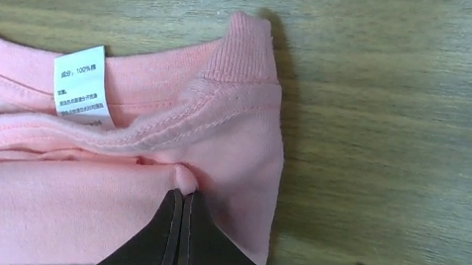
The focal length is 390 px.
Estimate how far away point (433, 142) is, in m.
0.115
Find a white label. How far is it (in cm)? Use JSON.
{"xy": [78, 71], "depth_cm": 15.4}
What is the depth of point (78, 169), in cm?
15.8
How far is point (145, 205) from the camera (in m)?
0.148
